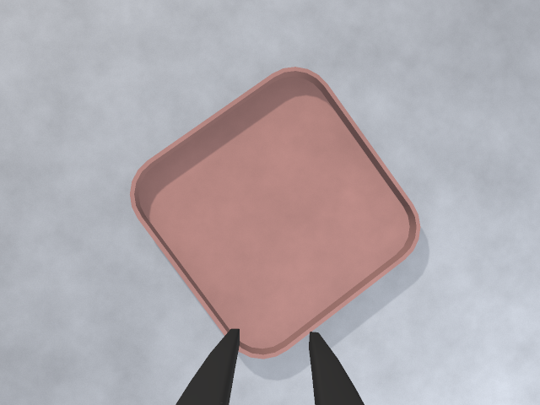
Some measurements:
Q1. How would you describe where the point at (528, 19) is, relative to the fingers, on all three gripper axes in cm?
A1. That's 26.9 centimeters right, 18.5 centimeters up and 29.6 centimeters forward.

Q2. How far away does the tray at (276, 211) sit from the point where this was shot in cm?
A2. Close to 35.7 centimeters.

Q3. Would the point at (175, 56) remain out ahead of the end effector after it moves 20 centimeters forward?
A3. yep

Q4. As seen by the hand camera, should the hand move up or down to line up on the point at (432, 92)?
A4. That's a move up.

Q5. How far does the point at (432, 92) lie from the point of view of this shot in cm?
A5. 37.6 centimeters.

